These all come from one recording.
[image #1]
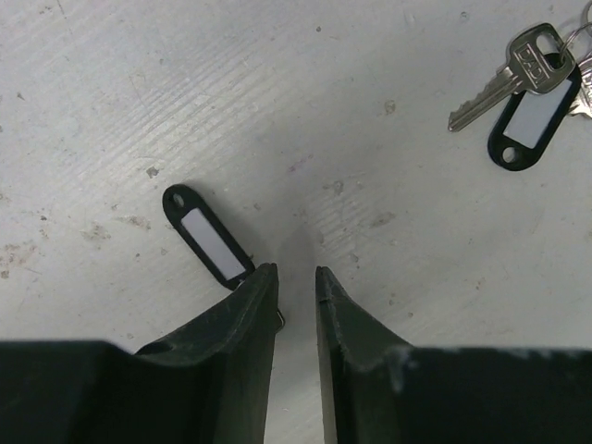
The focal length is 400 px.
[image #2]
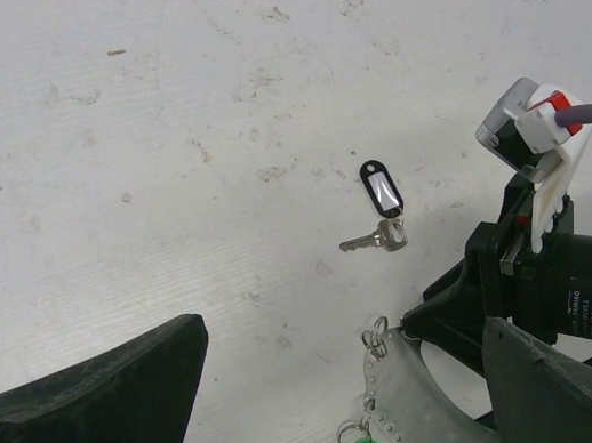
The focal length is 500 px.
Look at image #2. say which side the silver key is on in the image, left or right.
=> Right.
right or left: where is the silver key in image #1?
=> Right.
